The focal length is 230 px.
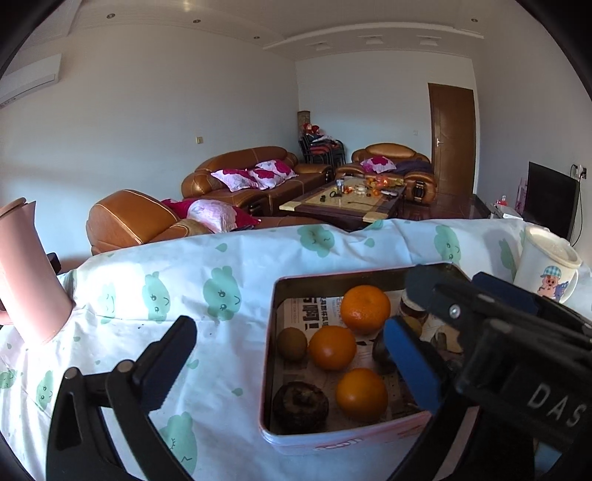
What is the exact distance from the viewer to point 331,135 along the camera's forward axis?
3.951 meters

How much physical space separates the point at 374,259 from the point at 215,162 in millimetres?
2643

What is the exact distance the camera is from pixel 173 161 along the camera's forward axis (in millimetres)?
2179

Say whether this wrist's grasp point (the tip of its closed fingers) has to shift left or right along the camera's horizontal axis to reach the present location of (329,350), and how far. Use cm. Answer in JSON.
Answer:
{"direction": "right", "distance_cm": 3.0}

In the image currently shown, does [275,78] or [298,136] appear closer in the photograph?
[275,78]

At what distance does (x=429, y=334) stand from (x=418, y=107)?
14.375 feet

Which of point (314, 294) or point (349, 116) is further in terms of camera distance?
point (349, 116)

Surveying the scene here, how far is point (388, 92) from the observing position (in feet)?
9.933

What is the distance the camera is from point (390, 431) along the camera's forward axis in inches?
3.45

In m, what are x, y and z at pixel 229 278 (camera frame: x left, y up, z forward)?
(0.066, -0.027, 0.243)

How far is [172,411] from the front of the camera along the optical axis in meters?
0.132

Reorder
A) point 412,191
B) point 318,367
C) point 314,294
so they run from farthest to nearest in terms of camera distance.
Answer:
point 412,191
point 314,294
point 318,367

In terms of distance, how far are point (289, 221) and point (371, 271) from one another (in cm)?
132.8

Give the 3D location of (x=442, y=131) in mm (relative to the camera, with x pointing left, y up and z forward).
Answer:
(-2723, 2159, 2898)

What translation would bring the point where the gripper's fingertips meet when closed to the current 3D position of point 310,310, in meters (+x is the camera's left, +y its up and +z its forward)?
(-0.022, -0.023, 0.094)

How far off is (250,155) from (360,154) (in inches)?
75.62

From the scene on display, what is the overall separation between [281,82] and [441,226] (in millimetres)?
4468

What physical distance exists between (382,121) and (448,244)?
13.793 feet

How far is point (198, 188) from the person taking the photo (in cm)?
222.2

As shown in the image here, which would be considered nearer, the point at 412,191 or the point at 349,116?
the point at 412,191

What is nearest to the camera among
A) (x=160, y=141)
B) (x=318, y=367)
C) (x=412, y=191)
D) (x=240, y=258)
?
(x=318, y=367)

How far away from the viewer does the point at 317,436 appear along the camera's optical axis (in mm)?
86

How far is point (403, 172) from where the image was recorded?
2.898 metres

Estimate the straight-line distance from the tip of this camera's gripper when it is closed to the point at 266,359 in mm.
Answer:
37

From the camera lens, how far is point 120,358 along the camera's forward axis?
176 millimetres

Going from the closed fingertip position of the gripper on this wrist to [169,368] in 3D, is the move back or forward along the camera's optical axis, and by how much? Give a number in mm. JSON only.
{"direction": "back", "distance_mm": 59}

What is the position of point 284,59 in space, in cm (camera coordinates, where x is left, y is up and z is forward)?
(8.9, 380.2, 323.1)
